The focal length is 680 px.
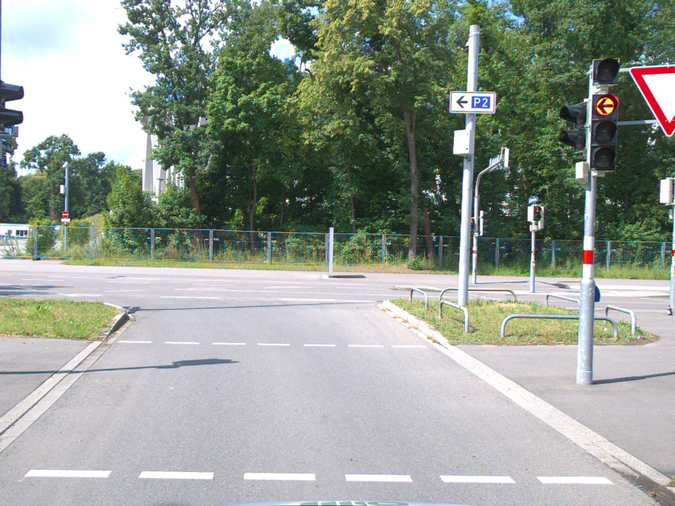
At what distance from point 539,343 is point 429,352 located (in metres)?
1.97

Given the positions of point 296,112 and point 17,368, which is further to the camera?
point 296,112

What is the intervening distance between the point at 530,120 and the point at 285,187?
20695mm

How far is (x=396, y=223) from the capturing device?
142 feet

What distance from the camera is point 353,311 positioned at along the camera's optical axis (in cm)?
1500

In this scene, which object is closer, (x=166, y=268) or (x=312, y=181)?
(x=166, y=268)

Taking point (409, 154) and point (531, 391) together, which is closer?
point (531, 391)

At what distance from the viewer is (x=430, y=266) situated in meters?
41.3

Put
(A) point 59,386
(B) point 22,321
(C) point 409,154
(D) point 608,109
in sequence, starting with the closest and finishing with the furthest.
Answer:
1. (A) point 59,386
2. (D) point 608,109
3. (B) point 22,321
4. (C) point 409,154

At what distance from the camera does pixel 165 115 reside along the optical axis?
41643mm

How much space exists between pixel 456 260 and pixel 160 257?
59.0 ft

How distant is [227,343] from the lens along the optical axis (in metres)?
10.3

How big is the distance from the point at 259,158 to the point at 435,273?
16.2m

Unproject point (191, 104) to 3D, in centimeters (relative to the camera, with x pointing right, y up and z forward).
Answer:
(-907, 879, 4212)

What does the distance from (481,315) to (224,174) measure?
3391cm

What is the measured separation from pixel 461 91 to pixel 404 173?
23.9 meters

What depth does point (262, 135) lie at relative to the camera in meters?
42.7

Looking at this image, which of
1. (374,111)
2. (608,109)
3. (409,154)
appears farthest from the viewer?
(409,154)

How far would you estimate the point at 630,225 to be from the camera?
44069 millimetres

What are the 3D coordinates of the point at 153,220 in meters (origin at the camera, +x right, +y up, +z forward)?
(-11.48, 1.94, 42.14)

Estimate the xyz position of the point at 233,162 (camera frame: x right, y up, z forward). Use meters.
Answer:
(-7.87, 6.53, 51.24)

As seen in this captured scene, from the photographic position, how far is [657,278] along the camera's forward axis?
38.5m

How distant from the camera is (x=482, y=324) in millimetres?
12109
